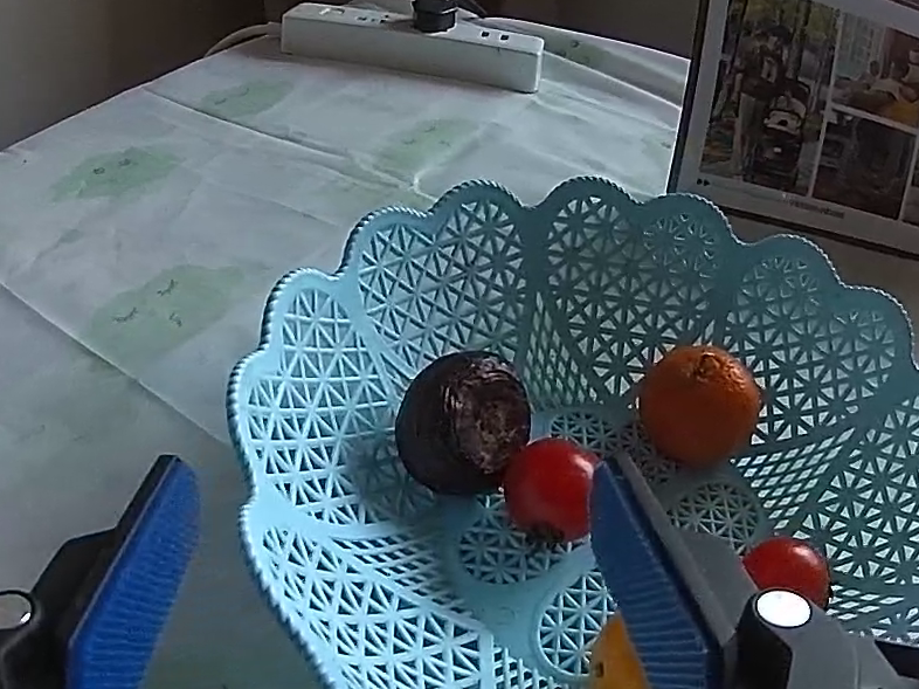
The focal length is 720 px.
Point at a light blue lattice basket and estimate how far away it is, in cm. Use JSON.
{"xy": [450, 635], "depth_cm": 16.3}
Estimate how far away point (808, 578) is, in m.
0.15
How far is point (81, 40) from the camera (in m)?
0.69
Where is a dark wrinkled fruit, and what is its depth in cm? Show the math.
Position in the image: (463, 419)
Edge pixels: (463, 352), (463, 495)
Apparent span = 495 - 352 = 143 px
Physical span ≈ 3.9 cm
Depth = focal length × physical span / apparent span = 720 × 3.9 / 143 = 19.6 cm
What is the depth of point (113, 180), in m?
0.34
